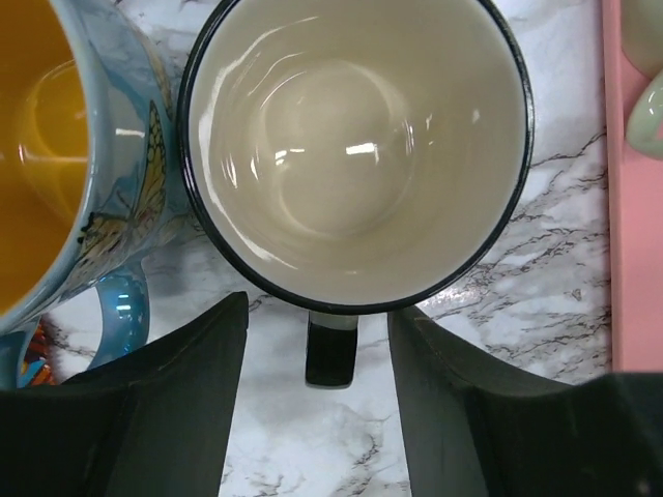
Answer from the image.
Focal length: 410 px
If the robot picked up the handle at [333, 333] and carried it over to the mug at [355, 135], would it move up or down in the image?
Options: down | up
up
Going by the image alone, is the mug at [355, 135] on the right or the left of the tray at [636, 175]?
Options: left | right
left
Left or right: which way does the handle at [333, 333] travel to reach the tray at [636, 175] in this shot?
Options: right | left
right
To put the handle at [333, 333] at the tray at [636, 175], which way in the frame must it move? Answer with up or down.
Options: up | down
up
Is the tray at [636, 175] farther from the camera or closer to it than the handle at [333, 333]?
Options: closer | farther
farther
